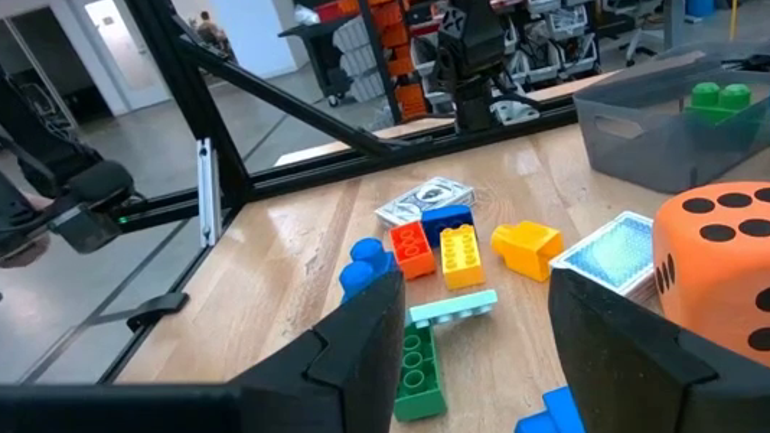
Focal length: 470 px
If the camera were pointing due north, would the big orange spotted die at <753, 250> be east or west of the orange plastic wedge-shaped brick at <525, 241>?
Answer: east
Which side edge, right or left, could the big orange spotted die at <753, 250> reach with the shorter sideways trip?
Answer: right
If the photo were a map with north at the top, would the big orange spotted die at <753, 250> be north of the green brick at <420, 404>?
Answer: yes
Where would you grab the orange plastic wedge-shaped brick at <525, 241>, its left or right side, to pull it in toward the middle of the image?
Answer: left
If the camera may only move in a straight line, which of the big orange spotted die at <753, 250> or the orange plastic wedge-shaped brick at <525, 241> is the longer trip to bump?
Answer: the orange plastic wedge-shaped brick
